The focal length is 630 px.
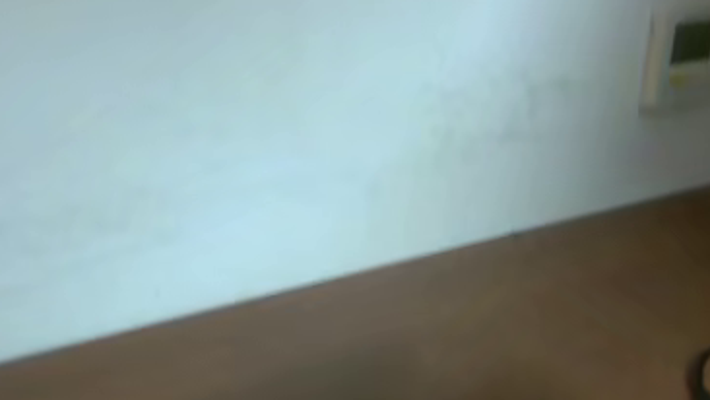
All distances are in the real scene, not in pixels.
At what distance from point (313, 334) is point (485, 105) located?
14.14 inches

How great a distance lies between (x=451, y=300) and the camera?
2.281ft

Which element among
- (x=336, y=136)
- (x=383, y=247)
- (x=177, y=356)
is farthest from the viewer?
(x=383, y=247)

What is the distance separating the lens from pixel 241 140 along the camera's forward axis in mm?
655

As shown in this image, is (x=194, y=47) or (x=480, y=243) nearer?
(x=194, y=47)

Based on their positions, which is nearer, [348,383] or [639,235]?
[348,383]

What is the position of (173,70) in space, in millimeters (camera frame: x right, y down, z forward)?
(-175, -123, 604)

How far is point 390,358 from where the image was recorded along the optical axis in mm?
587

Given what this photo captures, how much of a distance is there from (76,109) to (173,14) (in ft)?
0.41

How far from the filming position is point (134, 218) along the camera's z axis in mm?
621

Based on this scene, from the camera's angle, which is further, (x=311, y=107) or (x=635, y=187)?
(x=635, y=187)

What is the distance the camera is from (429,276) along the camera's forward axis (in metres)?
0.75

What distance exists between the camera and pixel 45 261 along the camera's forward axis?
588 millimetres

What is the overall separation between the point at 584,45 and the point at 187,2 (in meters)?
0.51

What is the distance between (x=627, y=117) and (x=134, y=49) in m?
0.67

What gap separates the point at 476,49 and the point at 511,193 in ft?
0.65

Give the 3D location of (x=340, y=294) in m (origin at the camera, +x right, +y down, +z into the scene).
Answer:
(-0.018, 0.107, 0.711)

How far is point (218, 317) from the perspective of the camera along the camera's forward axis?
667 millimetres

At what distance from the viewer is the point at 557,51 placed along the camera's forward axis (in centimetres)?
82.3

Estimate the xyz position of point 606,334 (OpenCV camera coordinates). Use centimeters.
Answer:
(24.1, 13.1, 61.9)

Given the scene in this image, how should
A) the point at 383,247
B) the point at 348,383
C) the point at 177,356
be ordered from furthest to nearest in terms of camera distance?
the point at 383,247, the point at 177,356, the point at 348,383

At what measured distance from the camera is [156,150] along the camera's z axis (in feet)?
2.02

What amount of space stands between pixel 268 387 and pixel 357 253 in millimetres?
252
